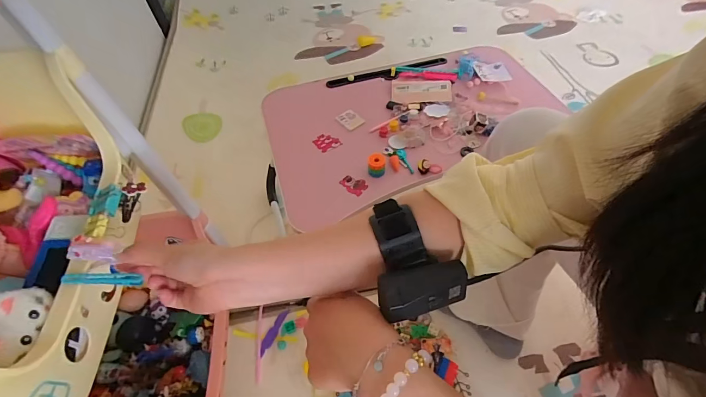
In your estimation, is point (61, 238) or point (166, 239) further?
point (166, 239)

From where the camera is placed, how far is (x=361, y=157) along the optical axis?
634mm

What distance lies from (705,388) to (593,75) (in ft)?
3.93

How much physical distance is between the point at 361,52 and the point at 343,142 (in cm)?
78.0

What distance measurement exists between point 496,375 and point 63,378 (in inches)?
25.35

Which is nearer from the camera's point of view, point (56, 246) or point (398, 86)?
point (56, 246)

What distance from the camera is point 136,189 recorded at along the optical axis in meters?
0.39

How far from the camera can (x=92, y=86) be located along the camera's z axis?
0.39 meters

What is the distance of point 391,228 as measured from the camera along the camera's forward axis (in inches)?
11.02

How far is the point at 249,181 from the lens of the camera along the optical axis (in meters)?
1.00

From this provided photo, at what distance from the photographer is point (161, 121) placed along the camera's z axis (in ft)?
4.03

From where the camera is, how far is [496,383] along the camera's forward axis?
62.8cm

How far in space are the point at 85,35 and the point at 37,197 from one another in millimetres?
1185

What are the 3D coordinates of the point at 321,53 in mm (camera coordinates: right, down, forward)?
(-116, -545, 1322)

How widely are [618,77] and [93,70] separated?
1924 mm

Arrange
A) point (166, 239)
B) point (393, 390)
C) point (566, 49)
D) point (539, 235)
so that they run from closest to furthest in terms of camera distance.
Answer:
point (393, 390), point (539, 235), point (166, 239), point (566, 49)

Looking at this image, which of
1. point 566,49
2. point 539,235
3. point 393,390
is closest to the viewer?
point 393,390

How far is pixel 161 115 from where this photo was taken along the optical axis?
1232 millimetres

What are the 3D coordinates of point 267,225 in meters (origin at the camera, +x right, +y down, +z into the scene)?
(-0.210, 0.068, 0.869)

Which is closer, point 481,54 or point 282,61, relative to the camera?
point 481,54

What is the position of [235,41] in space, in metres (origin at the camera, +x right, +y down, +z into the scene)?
(-0.443, -0.600, 1.356)

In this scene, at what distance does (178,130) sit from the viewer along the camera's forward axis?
1248 millimetres

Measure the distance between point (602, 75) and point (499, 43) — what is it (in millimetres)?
373
